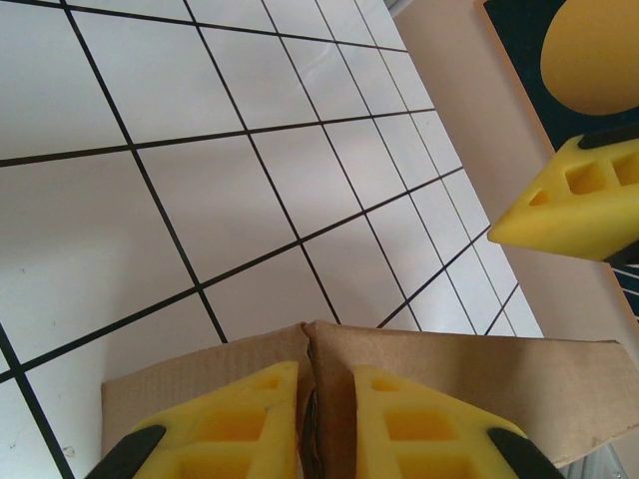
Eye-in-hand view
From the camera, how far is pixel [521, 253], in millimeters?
Around 648 millimeters
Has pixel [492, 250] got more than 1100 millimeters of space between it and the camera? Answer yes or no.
No
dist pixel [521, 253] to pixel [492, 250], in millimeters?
Around 98 millimeters
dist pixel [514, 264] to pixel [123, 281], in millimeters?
Around 616 millimeters
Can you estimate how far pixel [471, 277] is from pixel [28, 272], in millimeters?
Around 469 millimeters
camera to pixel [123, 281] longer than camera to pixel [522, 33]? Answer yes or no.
No
